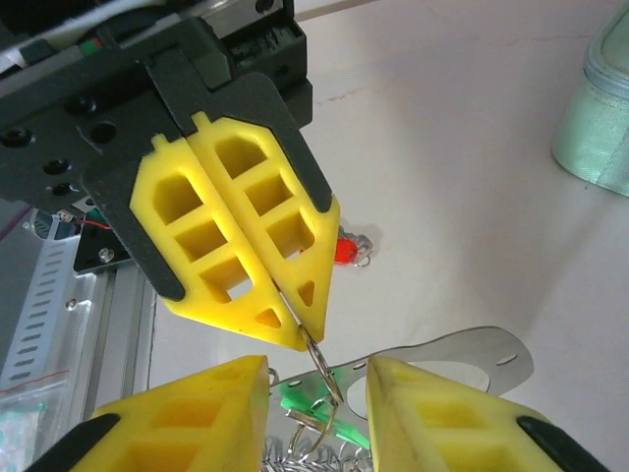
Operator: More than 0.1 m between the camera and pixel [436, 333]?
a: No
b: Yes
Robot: b
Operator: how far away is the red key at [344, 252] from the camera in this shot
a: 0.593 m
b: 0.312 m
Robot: b
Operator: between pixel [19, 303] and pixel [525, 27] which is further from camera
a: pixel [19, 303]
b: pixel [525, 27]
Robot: b
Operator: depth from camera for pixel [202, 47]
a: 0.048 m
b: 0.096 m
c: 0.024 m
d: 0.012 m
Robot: b
